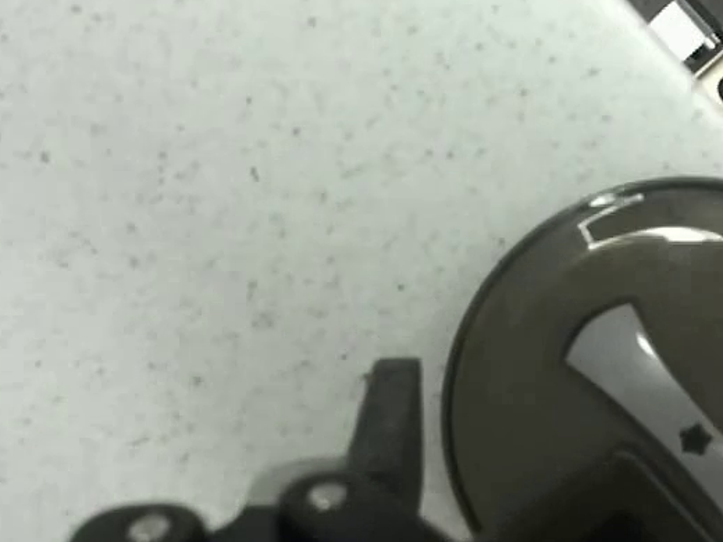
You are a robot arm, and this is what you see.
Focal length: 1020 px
Is the spot at 447,298 less than 56 cm from the camera? Answer: Yep
What depth would a depth sensor at the camera report for the spot at 7,81? Measure in cm. Answer: 25.7 cm
How far is the spot at 163,457 from me, looking through this camera? Measure in cm. Answer: 26.6 cm
What's the distance between the spot at 163,457 and the spot at 182,274? Measure in cm. Answer: 4.8 cm
the spot at 182,274 further than 10 cm from cam Answer: Yep
From this vantage point, how far off is the spot at 359,57? Measure in cm. Answer: 23.8 cm
